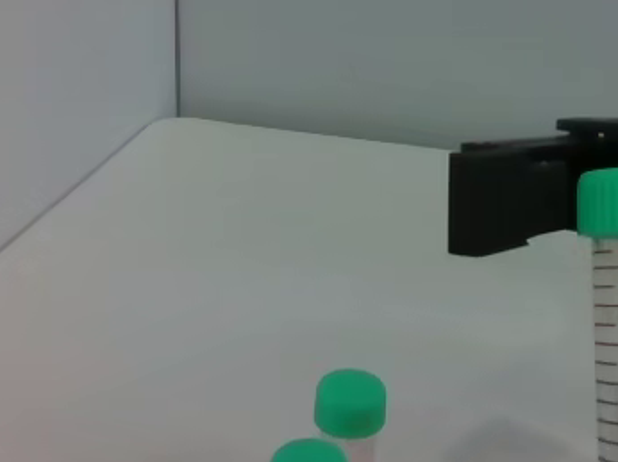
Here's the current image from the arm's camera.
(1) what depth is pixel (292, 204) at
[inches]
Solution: Roughly 27.0 in
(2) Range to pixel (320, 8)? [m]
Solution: Roughly 0.749 m
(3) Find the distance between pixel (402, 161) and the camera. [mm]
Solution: Roughly 757 mm
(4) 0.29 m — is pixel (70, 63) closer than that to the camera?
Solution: No
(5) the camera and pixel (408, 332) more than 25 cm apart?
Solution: Yes
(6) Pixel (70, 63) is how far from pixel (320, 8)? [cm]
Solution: Roughly 18.9 cm
